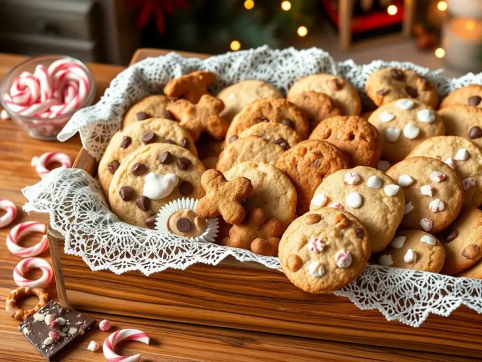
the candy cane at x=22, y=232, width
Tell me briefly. Somewhere near 3.6 cm.
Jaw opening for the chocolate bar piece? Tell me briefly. Something like 4.7 cm.
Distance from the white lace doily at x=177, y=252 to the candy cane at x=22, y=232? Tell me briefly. Around 19.5 cm.
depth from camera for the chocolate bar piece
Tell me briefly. Roughly 84.9 cm.
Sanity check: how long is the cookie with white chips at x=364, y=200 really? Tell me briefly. 6.9 cm.
